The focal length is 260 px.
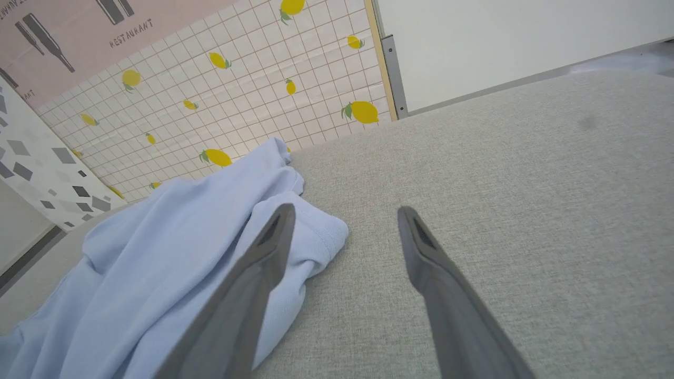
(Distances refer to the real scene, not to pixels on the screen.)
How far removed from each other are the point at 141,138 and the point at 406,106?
103.2 cm

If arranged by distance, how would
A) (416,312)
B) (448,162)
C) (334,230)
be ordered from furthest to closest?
1. (448,162)
2. (334,230)
3. (416,312)

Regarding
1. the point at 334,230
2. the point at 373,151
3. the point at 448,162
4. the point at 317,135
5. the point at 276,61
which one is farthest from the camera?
the point at 317,135

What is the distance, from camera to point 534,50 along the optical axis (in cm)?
87.3

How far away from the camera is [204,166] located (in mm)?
1033

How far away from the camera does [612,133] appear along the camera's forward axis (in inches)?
9.03

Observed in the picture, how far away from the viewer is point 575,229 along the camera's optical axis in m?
0.169

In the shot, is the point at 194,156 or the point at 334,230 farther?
the point at 194,156

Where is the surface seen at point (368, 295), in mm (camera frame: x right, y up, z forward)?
(22, -72, 171)

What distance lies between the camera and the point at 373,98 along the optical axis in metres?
0.834

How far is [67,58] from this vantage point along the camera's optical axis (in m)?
0.796

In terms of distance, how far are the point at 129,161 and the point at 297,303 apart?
1.207 meters

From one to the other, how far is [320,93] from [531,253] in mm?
778

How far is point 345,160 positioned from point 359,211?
10.8cm

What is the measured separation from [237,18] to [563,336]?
906mm

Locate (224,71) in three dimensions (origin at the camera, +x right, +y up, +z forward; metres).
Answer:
(-0.352, 0.368, 0.809)

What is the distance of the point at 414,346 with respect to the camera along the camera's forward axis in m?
0.140

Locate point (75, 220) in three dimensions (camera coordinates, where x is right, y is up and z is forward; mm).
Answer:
(-1333, -167, 1268)

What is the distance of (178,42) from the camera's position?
76.4 cm

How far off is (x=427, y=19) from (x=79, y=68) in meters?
1.162

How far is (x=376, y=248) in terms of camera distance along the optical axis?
201mm

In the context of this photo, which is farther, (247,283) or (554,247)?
(554,247)

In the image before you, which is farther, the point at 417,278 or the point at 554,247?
the point at 554,247
